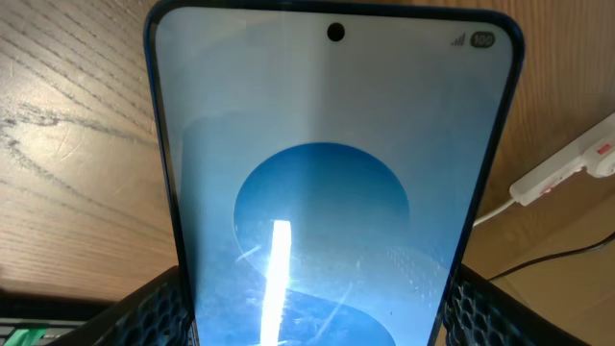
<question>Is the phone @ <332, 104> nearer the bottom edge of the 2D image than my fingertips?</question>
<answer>No</answer>
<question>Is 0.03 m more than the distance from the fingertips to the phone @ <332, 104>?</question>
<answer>No</answer>
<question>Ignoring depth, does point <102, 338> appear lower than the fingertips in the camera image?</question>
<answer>Yes</answer>
